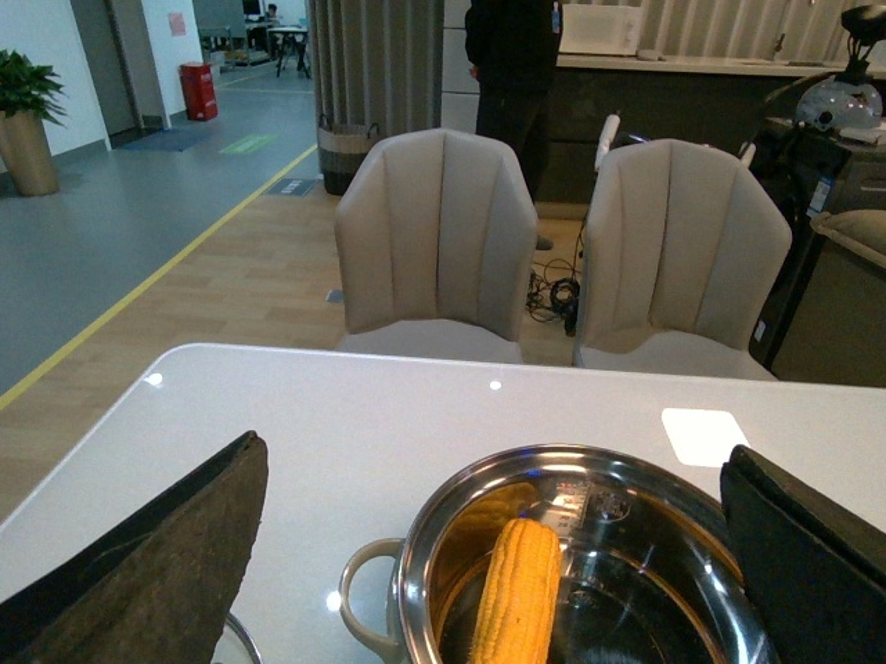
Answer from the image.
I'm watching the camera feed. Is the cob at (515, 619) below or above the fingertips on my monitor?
Below

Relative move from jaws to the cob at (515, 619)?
Right: 1 inch, down: 9 inches, forward: 5 inches

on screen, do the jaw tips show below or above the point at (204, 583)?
Above

